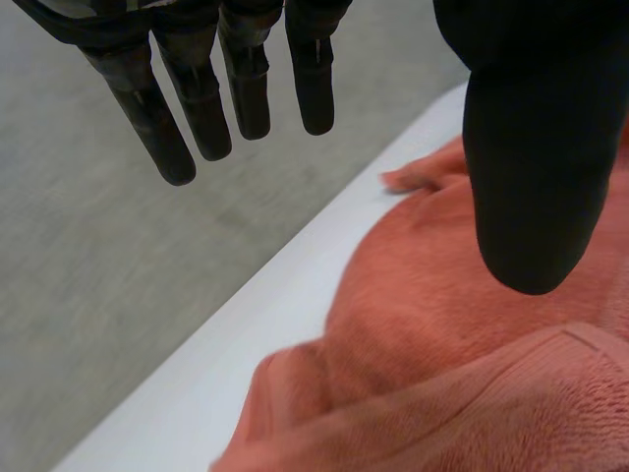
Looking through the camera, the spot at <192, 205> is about 26.0 inches away.
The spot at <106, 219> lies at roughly 23.5 inches from the camera.
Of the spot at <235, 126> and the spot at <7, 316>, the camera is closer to the spot at <7, 316>.
